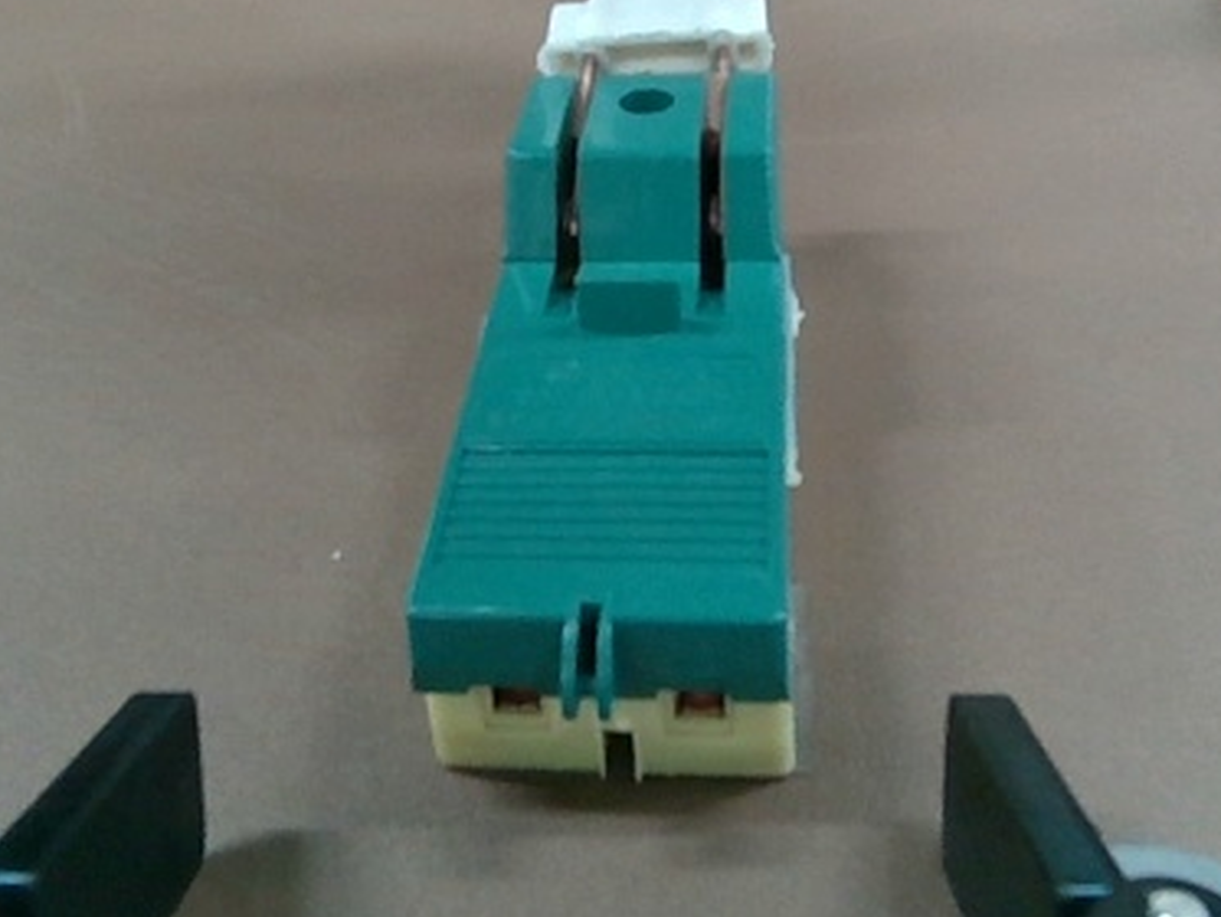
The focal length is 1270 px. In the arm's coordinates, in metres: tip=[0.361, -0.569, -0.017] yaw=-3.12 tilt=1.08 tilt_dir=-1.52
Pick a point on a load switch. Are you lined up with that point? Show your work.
Load switch: pixel (626, 440)
Where the gripper would land if it went straight down: (572, 769)
Gap right in the picture ≈ 0.009 m
Gap up in the picture ≈ 0.020 m
Picture right, in the arm's axes = (cos(yaw), sin(yaw)) = (cos(-3.12), sin(-3.12)) = (-1.000, -0.022)
Picture up, in the arm's axes = (-sin(yaw), cos(yaw)) = (0.022, -1.000)
Move = gap right × picture right + gap up × picture up = 0.009 × (-1.000, -0.022) + 0.020 × (0.022, -1.000) = (-0.009, -0.020) m
Goal = tip + move = (0.361, -0.569) + (-0.009, -0.020) = (0.352, -0.589) m
Distance to move = √((-0.009)² + (-0.020)²) = 0.022 m
Lined up (within 0.02 m)? 0.022 ≥ 0.02, so no
